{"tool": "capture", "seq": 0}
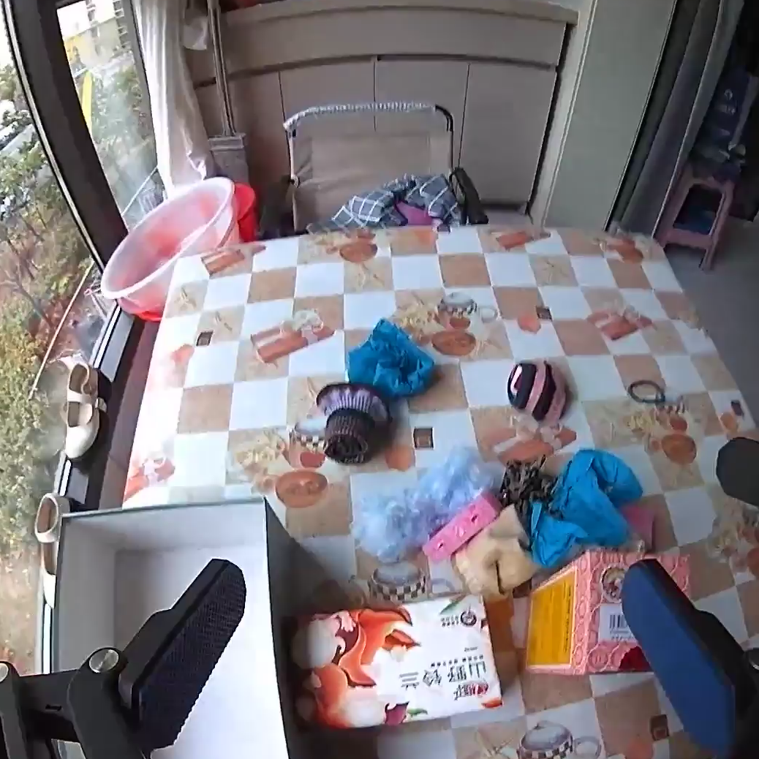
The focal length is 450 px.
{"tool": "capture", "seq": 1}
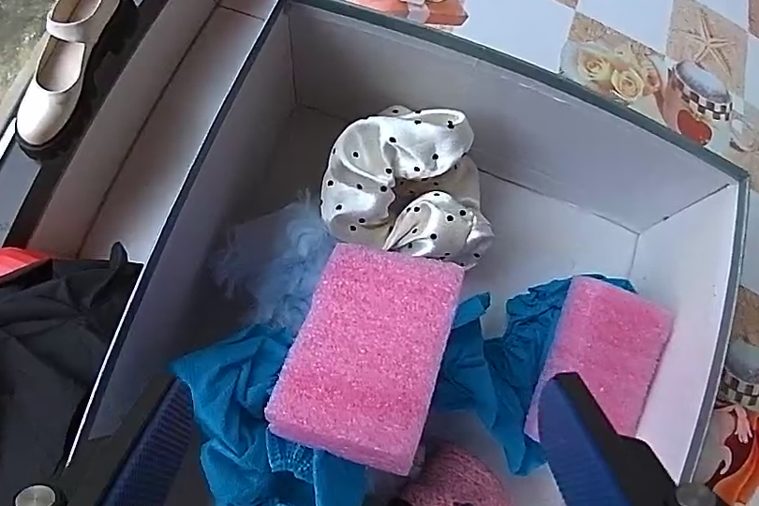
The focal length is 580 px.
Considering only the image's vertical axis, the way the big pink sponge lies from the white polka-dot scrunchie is down.
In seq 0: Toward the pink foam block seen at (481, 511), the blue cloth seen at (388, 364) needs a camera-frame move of 3.2 inches right, 5.1 inches down and 4.0 inches back.
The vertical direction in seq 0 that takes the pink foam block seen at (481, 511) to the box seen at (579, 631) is down.
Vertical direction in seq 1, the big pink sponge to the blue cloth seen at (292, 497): down.
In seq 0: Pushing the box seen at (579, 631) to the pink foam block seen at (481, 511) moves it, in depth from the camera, farther
